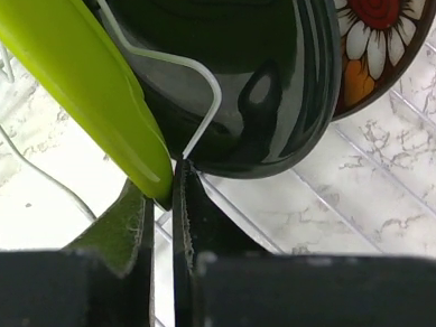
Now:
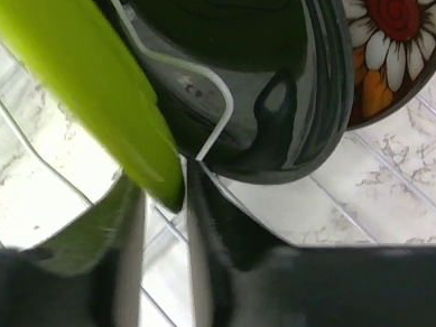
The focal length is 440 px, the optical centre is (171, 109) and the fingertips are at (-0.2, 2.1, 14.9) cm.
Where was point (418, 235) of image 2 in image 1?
[396, 217]
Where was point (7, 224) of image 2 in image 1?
out of view
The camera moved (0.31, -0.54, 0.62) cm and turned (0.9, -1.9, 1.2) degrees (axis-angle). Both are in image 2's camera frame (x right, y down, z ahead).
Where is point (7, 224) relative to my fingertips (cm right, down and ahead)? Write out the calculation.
Same point in image 1: out of view, so can't triangulate
Estimated depth ≈ 23.5 cm
Right of the camera = (x - centre x) × depth / focal length = (7 - 171) × 23.5 / 440 = -8.8 cm
Down from the camera = (y - centre y) × depth / focal length = (224 - 109) × 23.5 / 440 = 6.1 cm
From the fingertips = (right, down, depth) - fingertips = (-8.8, 6.1, 23.5) - (-0.2, 2.1, 14.9) = (-8.6, 4.0, 8.6) cm
Would closing now pinch that exact spot? no
